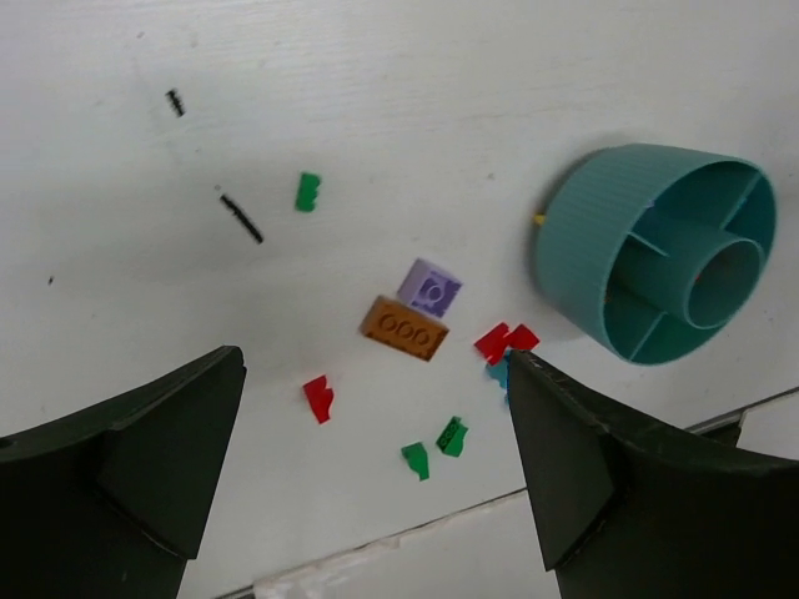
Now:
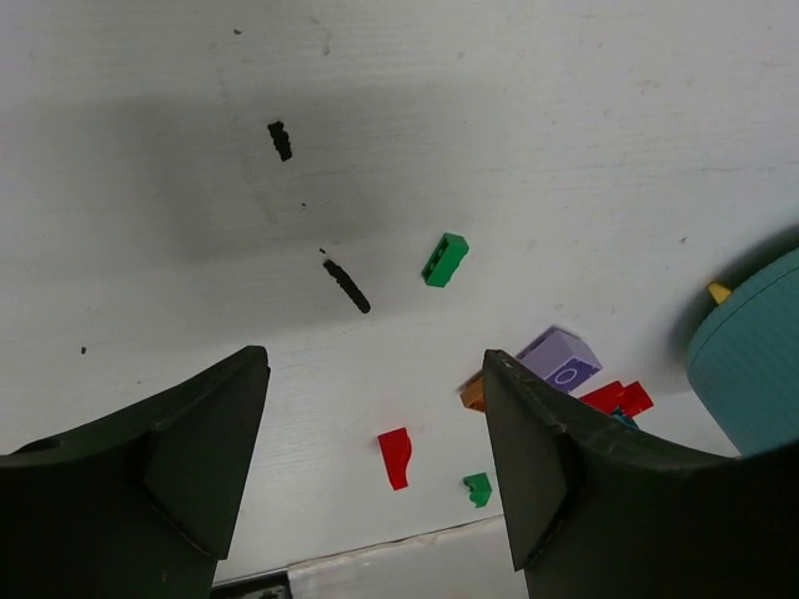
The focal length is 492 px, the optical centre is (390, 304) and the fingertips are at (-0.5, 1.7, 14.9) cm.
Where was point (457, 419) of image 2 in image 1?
[371, 366]
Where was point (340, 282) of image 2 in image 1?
[236, 214]
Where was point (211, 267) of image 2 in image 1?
[138, 203]
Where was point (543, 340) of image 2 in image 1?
[413, 270]
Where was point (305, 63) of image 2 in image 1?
[184, 51]
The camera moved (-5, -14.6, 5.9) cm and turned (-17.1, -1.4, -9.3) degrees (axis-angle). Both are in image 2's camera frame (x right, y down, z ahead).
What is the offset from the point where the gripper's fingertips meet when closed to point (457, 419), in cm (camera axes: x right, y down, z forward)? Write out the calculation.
Match in image 1: (371, 366)
Lens distortion: small
Without the rotation = (371, 366) rotated by (17.1, 1.4, 9.3) degrees = (385, 216)
Shift in y = 216 - 419 = -203 px
Pixels from centre = 216 - 304 = -88 px
Depth = (focal length * move down - pixels from centre * move ahead) / shift = (492 * (-14.6) - (-88) * 5.9) / (-203) = (-7183.2 - (-519.2)) / (-203) = -6664 / (-203) = 32.8 cm
Right of the camera = (x - centre x) * depth / focal length = (457 - 390) * 32.8 / 492 = 4.5 cm
Down from the camera = (y - centre y) * depth / focal length = (419 - 304) * 32.8 / 492 = 7.7 cm
From the fingertips = (right, down, depth) - fingertips = (4.5, 7.7, 32.8) - (-0.5, 1.7, 14.9) = (5.0, 6.0, 17.9) cm
Between the fingers? no
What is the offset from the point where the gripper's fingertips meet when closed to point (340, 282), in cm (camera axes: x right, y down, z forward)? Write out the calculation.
Match in image 1: (236, 214)
Lens distortion: small
Without the rotation = (236, 214) rotated by (17.1, 1.4, 9.3) degrees = (263, 23)
Shift in y = 23 - 282 = -259 px
Pixels from centre = 23 - 304 = -281 px
Depth = (focal length * move down - pixels from centre * move ahead) / shift = (492 * (-14.6) - (-281) * 5.9) / (-259) = (-7183.2 - (-1657.9)) / (-259) = -5525.3 / (-259) = 21.3 cm
Right of the camera = (x - centre x) * depth / focal length = (340 - 390) * 21.3 / 492 = -2.2 cm
Down from the camera = (y - centre y) * depth / focal length = (282 - 304) * 21.3 / 492 = -1.0 cm
From the fingertips = (right, down, depth) - fingertips = (-2.2, -1.0, 21.3) - (-0.5, 1.7, 14.9) = (-1.7, -2.7, 6.4) cm
Between the fingers? no
